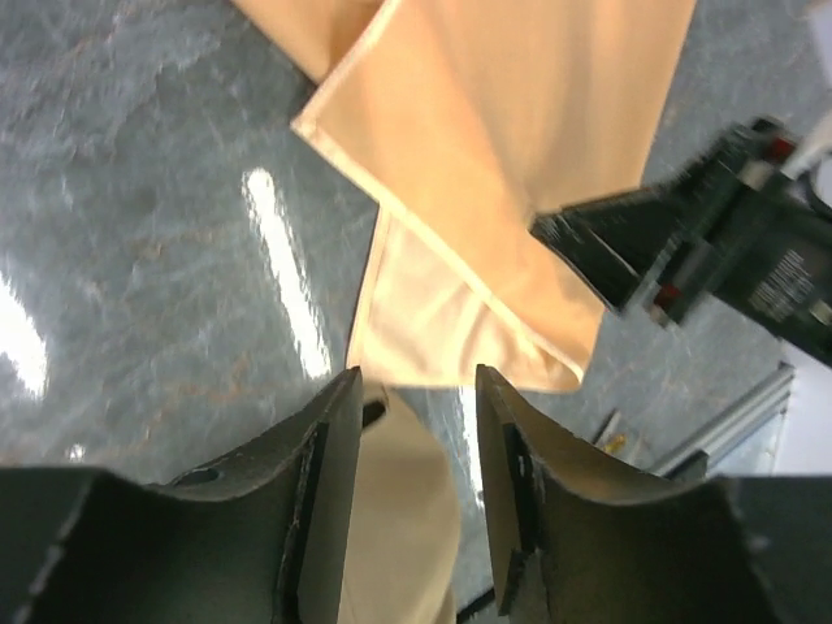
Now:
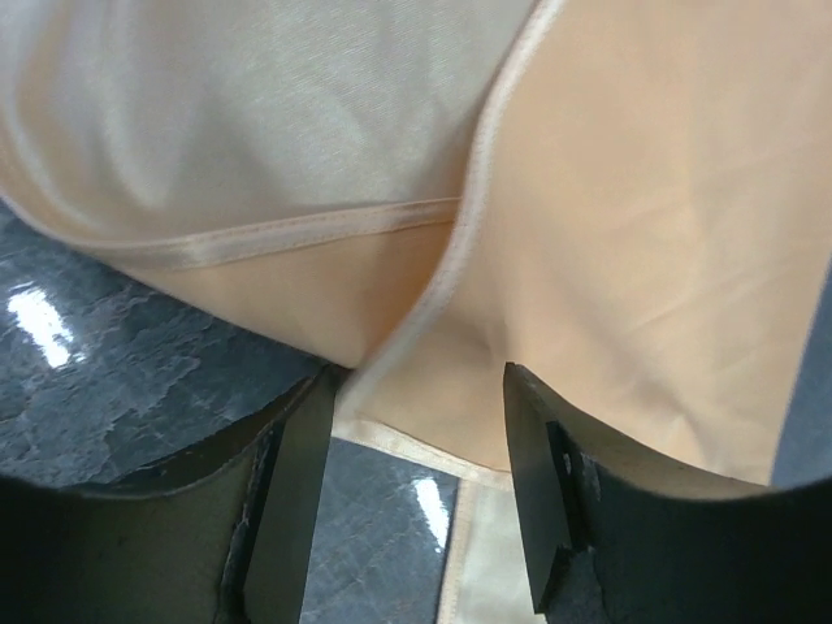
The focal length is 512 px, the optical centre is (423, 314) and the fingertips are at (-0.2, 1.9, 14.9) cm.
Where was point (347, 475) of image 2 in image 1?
[303, 169]
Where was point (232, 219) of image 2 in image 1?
out of view
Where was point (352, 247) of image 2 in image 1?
out of view
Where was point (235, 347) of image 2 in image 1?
[245, 43]
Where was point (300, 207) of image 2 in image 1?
out of view
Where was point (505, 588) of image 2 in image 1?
[404, 318]
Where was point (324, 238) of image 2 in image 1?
out of view
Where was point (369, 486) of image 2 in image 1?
[317, 185]
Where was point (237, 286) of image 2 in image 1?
out of view
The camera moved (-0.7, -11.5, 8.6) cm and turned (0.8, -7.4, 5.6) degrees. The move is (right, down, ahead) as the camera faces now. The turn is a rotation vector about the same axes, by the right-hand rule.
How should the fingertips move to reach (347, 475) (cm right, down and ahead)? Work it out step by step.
In image 1: (303, 169)
Lens distortion: small
Corrected for the turn = (303, 169) rotated by (-0.8, 7.4, -5.6) degrees = (359, 189)
Shift in y = 189 - 475 = -286 px
Pixels from centre = 189 - 314 = -125 px
Depth = (focal length * move down - pixels from centre * move ahead) / shift = (512 * (-11.5) - (-125) * 8.6) / (-286) = (-5888 - (-1075)) / (-286) = -4813 / (-286) = 16.8 cm
Right of the camera = (x - centre x) * depth / focal length = (347 - 423) * 16.8 / 512 = -2.5 cm
Down from the camera = (y - centre y) * depth / focal length = (475 - 314) * 16.8 / 512 = 5.3 cm
Offset = (right, down, depth) - fingertips = (-2.5, 5.3, 16.8) - (-0.2, 1.9, 14.9) = (-2.3, 3.4, 1.9) cm
Would closing now pinch that exact spot? no
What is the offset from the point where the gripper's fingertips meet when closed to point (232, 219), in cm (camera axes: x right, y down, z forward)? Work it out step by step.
In image 1: out of view, so can't triangulate
Depth by eye ≈ 12.9 cm
Right of the camera = (x - centre x) * depth / focal length = (232 - 423) * 12.9 / 512 = -4.8 cm
Down from the camera = (y - centre y) * depth / focal length = (219 - 314) * 12.9 / 512 = -2.4 cm
Offset = (right, down, depth) - fingertips = (-4.8, -2.4, 12.9) - (-0.2, 1.9, 14.9) = (-4.6, -4.3, -2.0) cm
Would closing now pinch that exact spot? no
